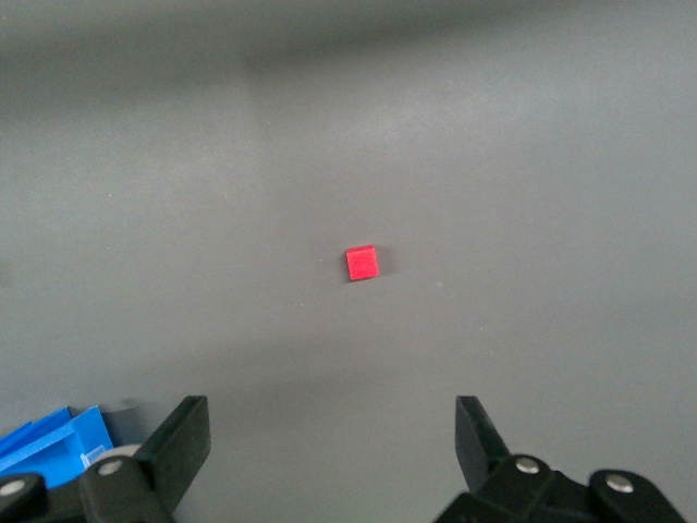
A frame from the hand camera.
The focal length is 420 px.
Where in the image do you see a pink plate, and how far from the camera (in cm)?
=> I can't spot any pink plate.
Estimate how far from the lens the point at x=633, y=236 is. Tell me briefly.
=> About 56.3 cm.
How far does the point at x=399, y=56 lie from the point of view of this shot? Tell me briefly.
=> Maybe 53.0 cm.
Give a pixel on a red cube, and its distance along the optical axis in cm.
=> x=362, y=263, 55.6 cm
